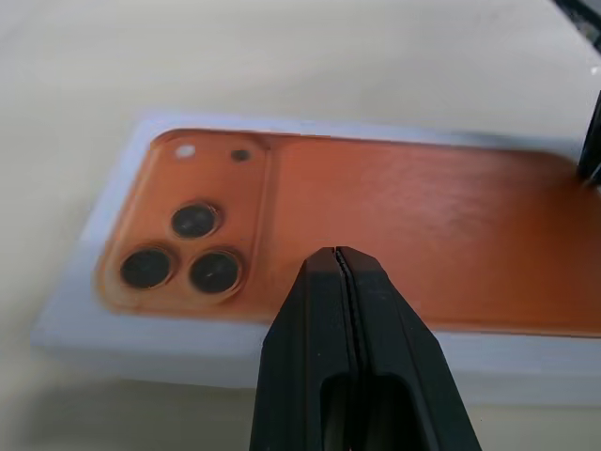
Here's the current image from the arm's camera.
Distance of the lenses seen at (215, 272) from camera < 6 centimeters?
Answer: No
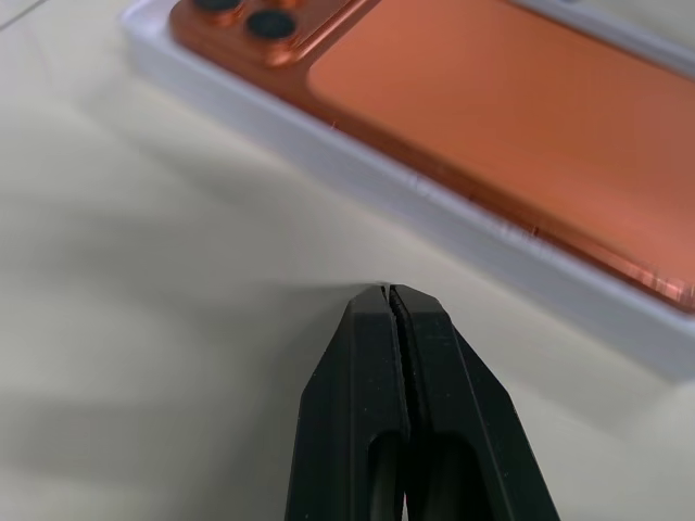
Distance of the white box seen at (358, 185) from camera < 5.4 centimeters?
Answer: No
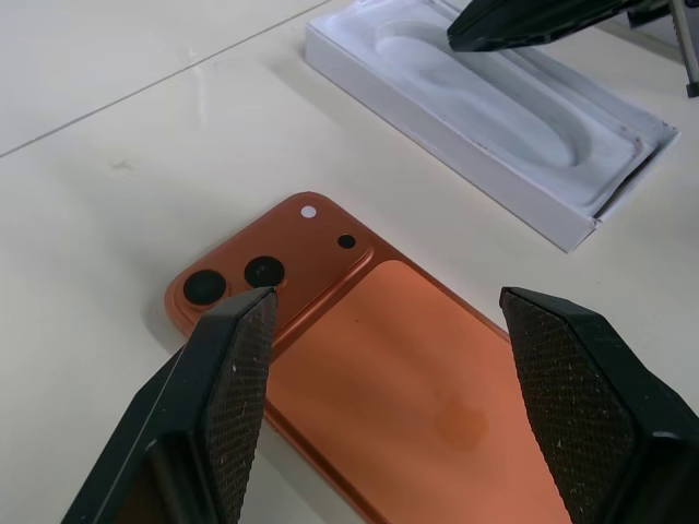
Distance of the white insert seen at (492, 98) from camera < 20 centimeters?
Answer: No
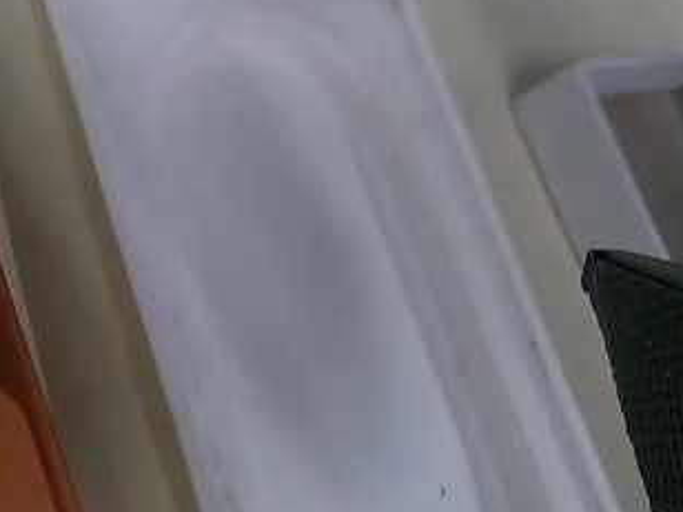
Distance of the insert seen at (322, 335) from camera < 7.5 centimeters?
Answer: No
